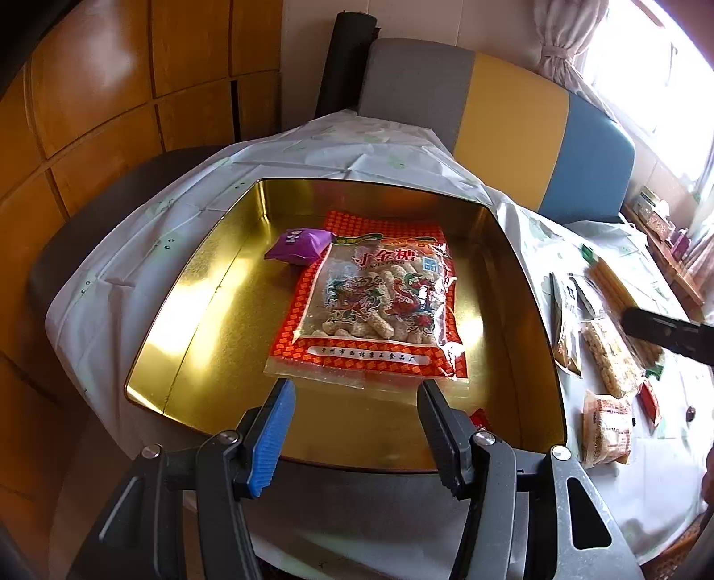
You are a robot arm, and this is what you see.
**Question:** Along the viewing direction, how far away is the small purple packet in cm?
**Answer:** around 23.5 centimeters

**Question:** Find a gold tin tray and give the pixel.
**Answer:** (214, 339)

